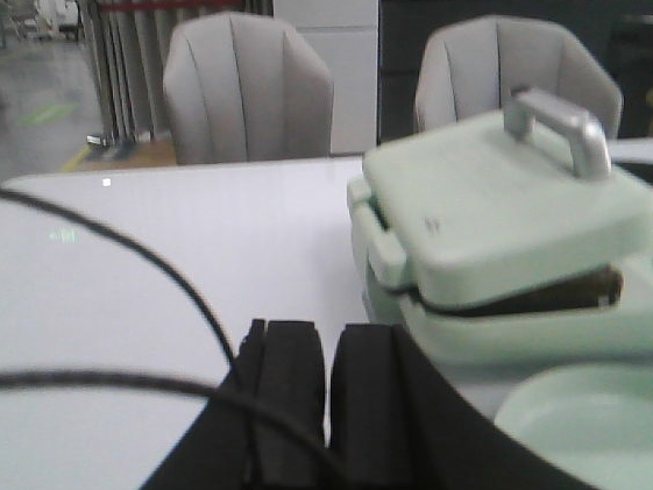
Operator: Relative to the camera, is the spot at (536, 475) nearer than the spot at (174, 100)? Yes or no?
Robot: yes
Operator: What's the depth to the spot at (459, 313)? Tell me briefly.
Robot: Around 38.3 cm.
Operator: Estimate how far from the lens the spot at (112, 475) is. Tell me briefly.
Robot: Looks like 34.7 cm.
Operator: Can you estimate how far the spot at (477, 263) is from the spot at (174, 100)? Tell me briefly.
Robot: Roughly 133.0 cm in a straight line.
Operator: Which is closest to the camera between the spot at (607, 167) and the spot at (311, 258)? Tell me briefly.
Robot: The spot at (607, 167).
Operator: What's the depth of the spot at (477, 263) in this frame? Tell me briefly.
Robot: Close to 36.1 cm.
